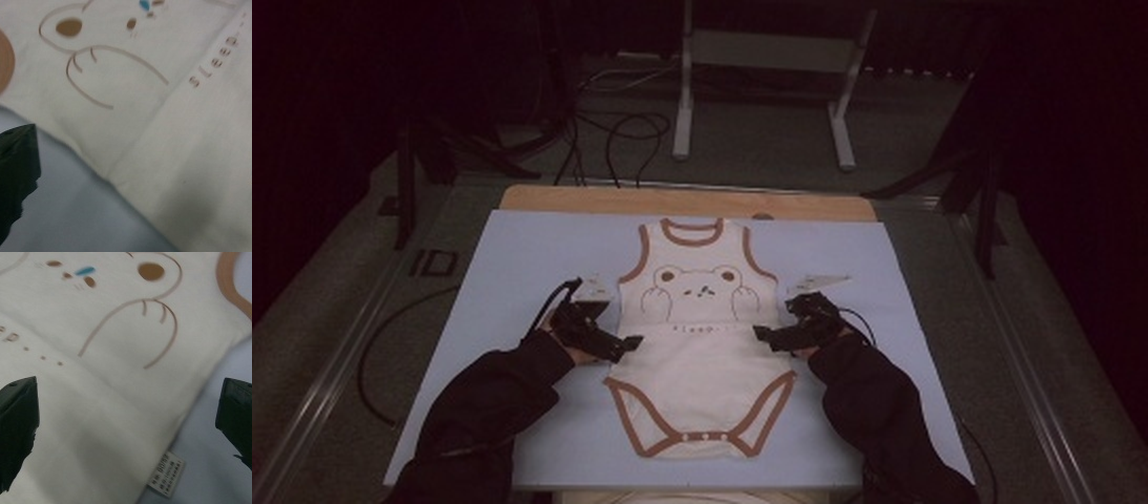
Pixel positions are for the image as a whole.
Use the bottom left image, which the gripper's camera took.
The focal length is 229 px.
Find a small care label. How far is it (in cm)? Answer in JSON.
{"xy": [166, 476], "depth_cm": 11.2}
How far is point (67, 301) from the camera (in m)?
0.17
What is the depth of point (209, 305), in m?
0.16
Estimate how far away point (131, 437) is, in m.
0.12
